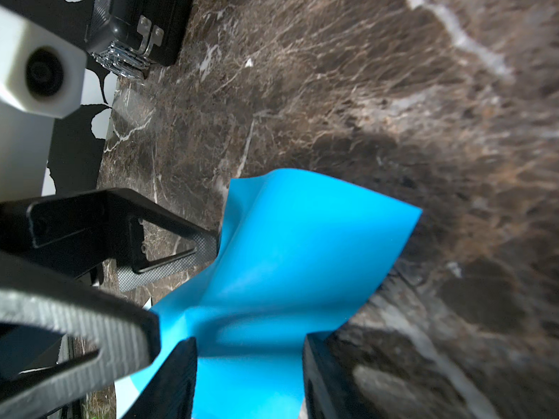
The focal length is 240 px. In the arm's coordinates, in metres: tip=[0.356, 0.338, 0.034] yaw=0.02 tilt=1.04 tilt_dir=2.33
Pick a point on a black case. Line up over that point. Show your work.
Black case: at (119, 11)
Where the gripper would land: (251, 347)
Offset right in the image ≈ -0.128 m
Offset up in the image ≈ 0.240 m
Image right, in the arm's axes = (cos(yaw), sin(yaw)) = (cos(0.02), sin(0.02)) = (1.000, 0.020)
Image up, in the arm's axes = (-sin(yaw), cos(yaw)) = (-0.020, 1.000)
Move = offset right × image right + offset up × image up = -0.128 × (1.000, 0.020) + 0.240 × (-0.020, 1.000) = (-0.133, 0.237) m
New position = tip + move = (0.356, 0.338) + (-0.133, 0.237) = (0.223, 0.575) m
Distance to move = √((-0.133)² + 0.237²) = 0.272 m
Lined up to begin with (within 0.02 m)? 0.272 ≥ 0.02, so no
